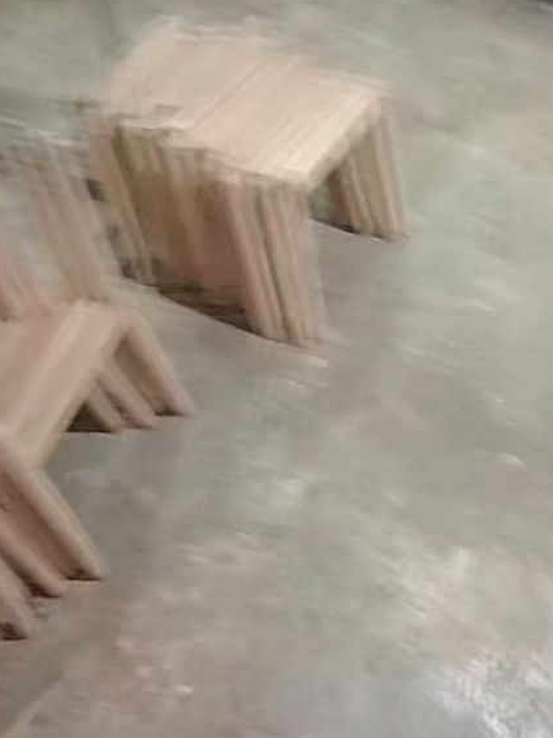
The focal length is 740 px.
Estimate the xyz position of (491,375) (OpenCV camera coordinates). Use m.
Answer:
(0.508, 0.016, 1.745)

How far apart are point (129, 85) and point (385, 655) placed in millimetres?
1342

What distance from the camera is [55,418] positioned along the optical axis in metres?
1.236

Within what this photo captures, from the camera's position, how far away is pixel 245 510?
152.7 centimetres

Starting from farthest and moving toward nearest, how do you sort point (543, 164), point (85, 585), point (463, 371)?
point (543, 164) > point (463, 371) > point (85, 585)

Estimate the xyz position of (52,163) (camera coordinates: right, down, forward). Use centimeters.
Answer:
(-35.2, -32.2, 117.2)

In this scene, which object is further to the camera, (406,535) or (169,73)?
(169,73)

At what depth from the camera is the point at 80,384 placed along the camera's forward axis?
1.294 m

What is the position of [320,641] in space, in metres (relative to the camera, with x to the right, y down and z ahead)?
(0.081, 0.500, 1.331)

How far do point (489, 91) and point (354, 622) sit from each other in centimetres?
171.5

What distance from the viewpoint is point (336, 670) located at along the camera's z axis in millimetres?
1310

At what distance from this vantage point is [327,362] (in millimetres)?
1731

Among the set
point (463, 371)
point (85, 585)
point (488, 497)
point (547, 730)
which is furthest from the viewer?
point (463, 371)

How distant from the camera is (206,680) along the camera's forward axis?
127.3 centimetres

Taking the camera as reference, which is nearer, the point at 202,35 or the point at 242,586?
the point at 242,586

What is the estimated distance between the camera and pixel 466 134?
2255 millimetres

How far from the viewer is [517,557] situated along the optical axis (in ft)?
4.824

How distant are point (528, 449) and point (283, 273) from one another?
681mm

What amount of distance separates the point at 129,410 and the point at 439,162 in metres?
0.928

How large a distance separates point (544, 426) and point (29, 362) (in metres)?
1.137

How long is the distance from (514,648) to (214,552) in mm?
603

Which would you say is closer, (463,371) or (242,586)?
(242,586)

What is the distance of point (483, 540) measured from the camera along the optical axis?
1.491 metres
